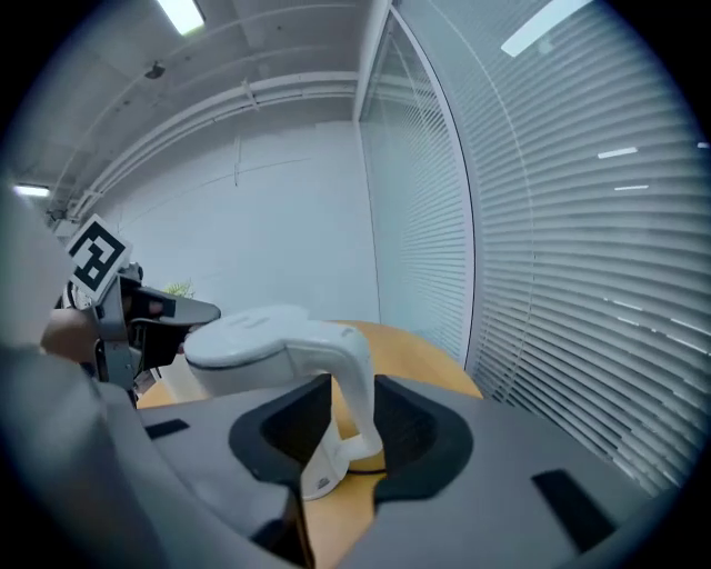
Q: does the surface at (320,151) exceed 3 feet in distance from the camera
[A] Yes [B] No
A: A
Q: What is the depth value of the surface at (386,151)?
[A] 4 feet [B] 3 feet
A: B
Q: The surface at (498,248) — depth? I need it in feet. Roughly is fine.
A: 1 foot.
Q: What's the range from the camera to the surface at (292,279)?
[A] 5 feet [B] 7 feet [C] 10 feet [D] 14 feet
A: A
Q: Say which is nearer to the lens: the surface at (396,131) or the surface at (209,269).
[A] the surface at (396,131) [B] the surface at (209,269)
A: A
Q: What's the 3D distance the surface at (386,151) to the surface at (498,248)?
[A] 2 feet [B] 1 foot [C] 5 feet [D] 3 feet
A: D
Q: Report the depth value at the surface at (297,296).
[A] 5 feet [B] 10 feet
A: A
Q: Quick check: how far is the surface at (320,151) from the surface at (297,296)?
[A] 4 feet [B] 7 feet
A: A
